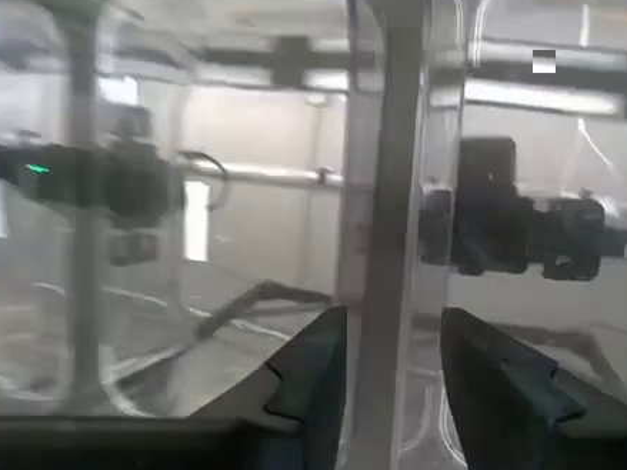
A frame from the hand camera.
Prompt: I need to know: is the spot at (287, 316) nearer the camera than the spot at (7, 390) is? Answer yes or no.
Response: Yes.

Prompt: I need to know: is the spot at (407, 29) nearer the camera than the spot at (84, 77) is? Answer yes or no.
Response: Yes.

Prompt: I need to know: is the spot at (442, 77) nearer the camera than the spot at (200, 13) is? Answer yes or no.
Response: Yes.

